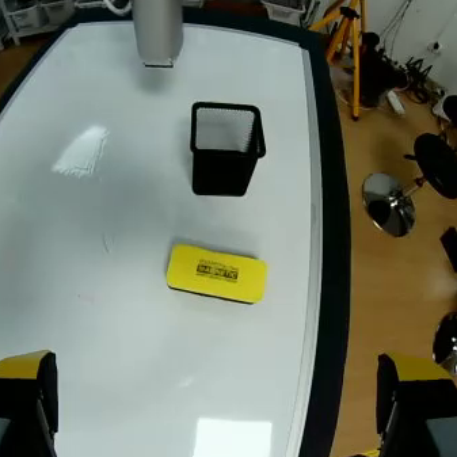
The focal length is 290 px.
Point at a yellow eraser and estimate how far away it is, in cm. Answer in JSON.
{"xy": [202, 271], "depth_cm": 31.4}
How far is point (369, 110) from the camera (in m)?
1.635
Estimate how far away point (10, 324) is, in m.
0.288
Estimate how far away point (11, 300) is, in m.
0.299
